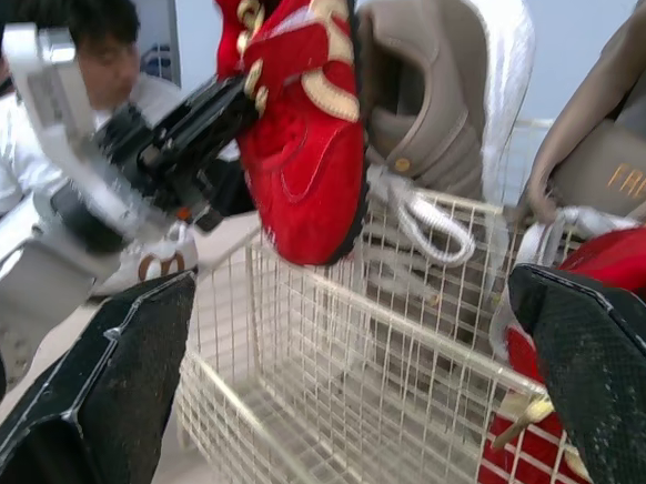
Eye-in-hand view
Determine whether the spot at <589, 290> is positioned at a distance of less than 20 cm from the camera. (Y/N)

Y

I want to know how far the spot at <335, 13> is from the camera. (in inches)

approx. 7.7 in

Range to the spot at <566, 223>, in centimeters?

approx. 18.5 cm

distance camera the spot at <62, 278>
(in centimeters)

approx. 21.5 cm

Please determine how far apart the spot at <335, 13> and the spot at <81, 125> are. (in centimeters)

approx. 12.4 cm

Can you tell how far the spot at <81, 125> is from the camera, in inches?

approx. 7.4 in

